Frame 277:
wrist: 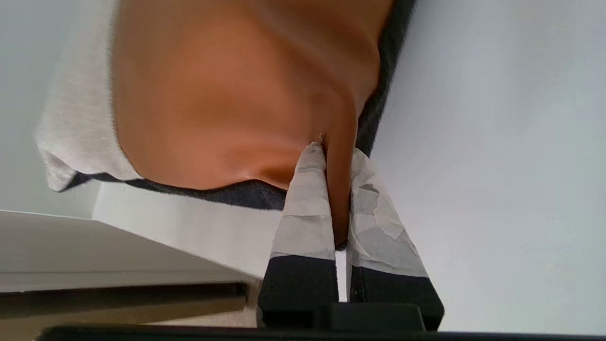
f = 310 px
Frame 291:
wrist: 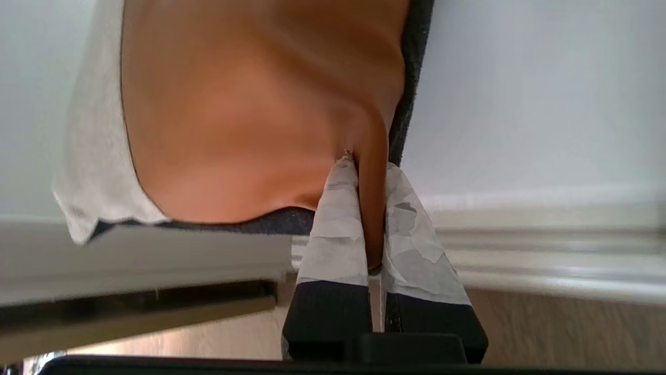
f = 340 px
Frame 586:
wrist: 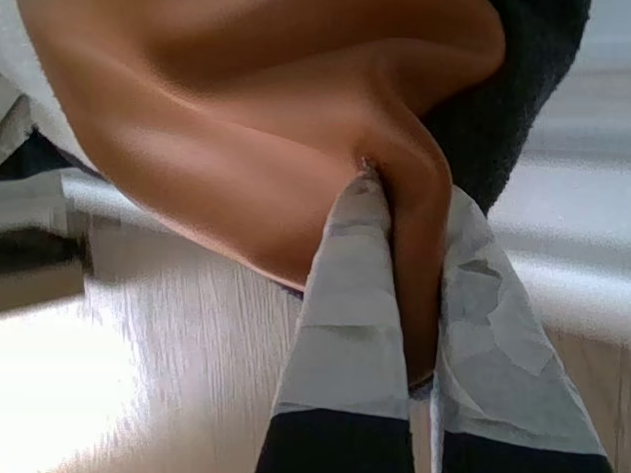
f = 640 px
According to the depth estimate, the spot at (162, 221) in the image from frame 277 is 0.326 m from the camera.
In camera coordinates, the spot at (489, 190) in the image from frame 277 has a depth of 0.152 m.
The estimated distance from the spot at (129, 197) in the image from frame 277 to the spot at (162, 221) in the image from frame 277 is 0.102 m.
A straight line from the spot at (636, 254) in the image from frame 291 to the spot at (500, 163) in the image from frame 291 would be 0.233 m long.
